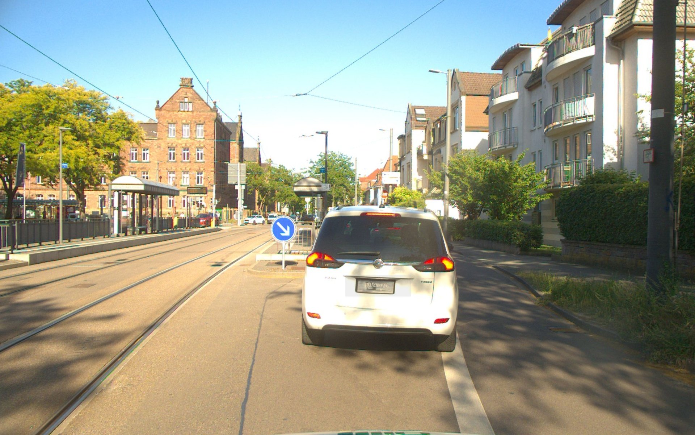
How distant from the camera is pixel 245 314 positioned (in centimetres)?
894

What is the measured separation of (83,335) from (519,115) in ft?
103

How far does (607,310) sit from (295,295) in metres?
5.46

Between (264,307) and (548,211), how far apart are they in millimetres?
24250

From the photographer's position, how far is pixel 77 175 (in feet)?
167

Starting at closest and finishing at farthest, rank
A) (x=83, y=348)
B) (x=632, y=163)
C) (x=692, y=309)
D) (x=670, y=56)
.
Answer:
(x=692, y=309) → (x=83, y=348) → (x=670, y=56) → (x=632, y=163)

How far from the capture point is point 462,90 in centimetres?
4994

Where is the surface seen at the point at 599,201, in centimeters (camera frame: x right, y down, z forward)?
(701, -35, 1662)

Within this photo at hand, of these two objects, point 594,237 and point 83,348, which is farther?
point 594,237

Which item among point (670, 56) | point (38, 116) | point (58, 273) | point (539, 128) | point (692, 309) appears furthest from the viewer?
point (38, 116)

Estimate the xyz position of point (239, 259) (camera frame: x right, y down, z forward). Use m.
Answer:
(-3.91, 1.49, 20.04)

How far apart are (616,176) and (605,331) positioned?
40.4 feet

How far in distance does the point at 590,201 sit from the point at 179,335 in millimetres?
13426

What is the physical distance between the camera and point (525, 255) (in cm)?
2233

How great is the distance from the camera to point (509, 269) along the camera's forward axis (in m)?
17.1

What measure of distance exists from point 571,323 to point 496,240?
17436 mm

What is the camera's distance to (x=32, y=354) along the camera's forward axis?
6423 millimetres

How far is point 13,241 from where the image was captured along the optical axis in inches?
682

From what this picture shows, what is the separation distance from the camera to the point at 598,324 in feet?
27.8

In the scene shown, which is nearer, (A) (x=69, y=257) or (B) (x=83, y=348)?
(B) (x=83, y=348)

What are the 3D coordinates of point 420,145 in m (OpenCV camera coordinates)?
(7.56, -7.25, 65.56)

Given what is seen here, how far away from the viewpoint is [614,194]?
16008 millimetres

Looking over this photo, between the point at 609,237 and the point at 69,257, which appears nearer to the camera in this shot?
the point at 609,237
